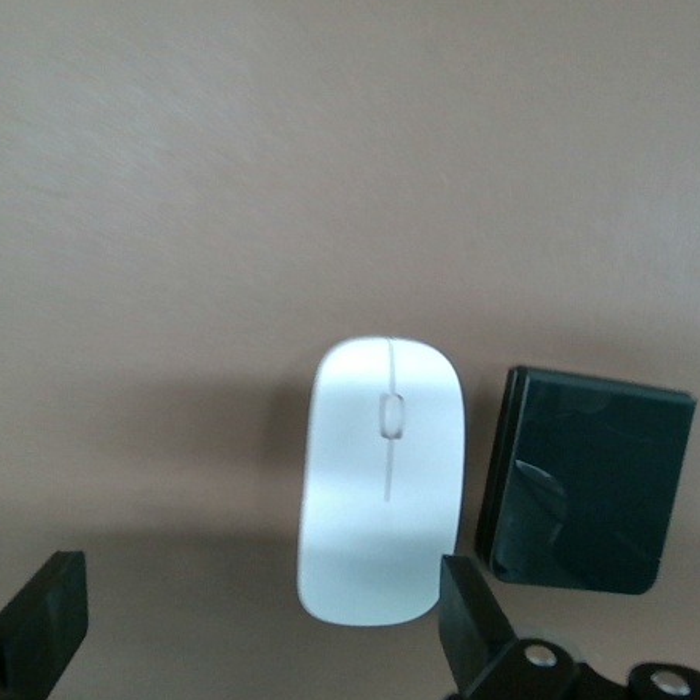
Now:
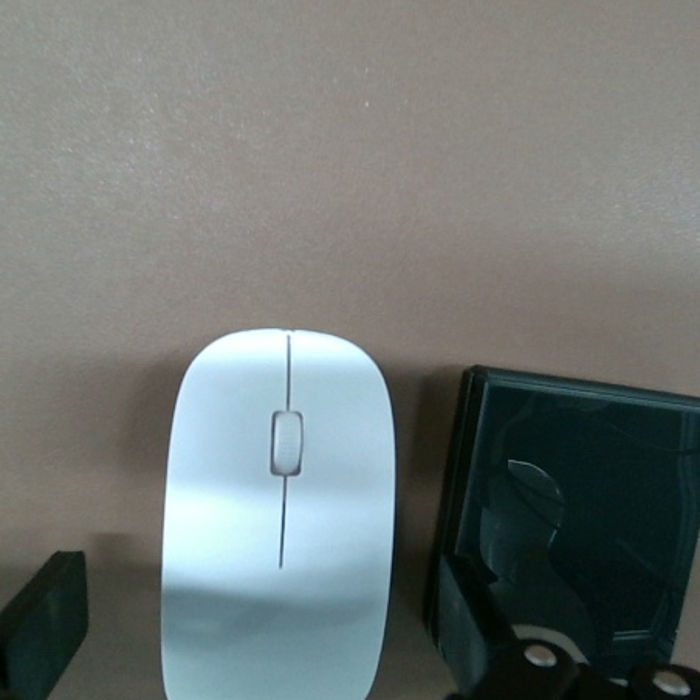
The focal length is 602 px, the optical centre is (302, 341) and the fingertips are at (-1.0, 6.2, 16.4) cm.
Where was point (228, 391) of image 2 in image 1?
[350, 381]
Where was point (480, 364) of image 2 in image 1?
[522, 365]
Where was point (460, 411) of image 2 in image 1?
[506, 402]
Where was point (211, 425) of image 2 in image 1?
[339, 406]
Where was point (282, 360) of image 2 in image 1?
[387, 358]
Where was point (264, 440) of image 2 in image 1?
[376, 415]
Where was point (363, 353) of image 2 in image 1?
[441, 356]
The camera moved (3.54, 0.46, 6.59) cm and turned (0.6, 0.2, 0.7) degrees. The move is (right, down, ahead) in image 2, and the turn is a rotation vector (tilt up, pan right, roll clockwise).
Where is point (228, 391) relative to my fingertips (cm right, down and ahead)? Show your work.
Same point in image 1: (350, 381)
Lens distortion: small
Corrected for the turn = (350, 381) rotated by (-0.6, -0.2, -0.7) degrees = (348, 387)
Shift in x = 348 - 228 = 120 px
Pixels from centre = 348 - 302 = 46 px
Depth = (focal length * move right - pixels from centre * move ahead) / shift = (602 * 3.54 - 46 * 6.59) / 120 = (2131.08 - 303.14) / 120 = 1827.94 / 120 = 15.2 cm
Right of the camera = (x - centre x) * depth / focal length = (228 - 302) * 15.2 / 602 = -1.9 cm
Down from the camera = (y - centre y) * depth / focal length = (391 - 341) * 15.2 / 602 = 1.3 cm
From the fingertips = (right, down, depth) - fingertips = (-1.9, 1.3, 15.2) - (-1.0, 6.2, 16.4) = (-0.9, -4.9, -1.2) cm
Between the fingers? no
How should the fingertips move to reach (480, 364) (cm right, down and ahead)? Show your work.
Same point in image 1: (522, 365)
Lens distortion: small
Corrected for the turn = (522, 365) rotated by (-0.6, -0.2, -0.7) degrees = (520, 369)
Shift in x = 520 - 480 = 40 px
Pixels from centre = 520 - 302 = 218 px
Depth = (focal length * move right - pixels from centre * move ahead) / shift = (602 * 3.54 - 218 * 6.59) / 40 = (2131.08 - 1436.62) / 40 = 694.46 / 40 = 17.4 cm
Right of the camera = (x - centre x) * depth / focal length = (480 - 302) * 17.4 / 602 = 5.1 cm
Down from the camera = (y - centre y) * depth / focal length = (364 - 341) * 17.4 / 602 = 0.7 cm
From the fingertips = (right, down, depth) - fingertips = (5.1, 0.7, 17.4) - (-1.0, 6.2, 16.4) = (6.1, -5.5, 1.0) cm
Between the fingers? no
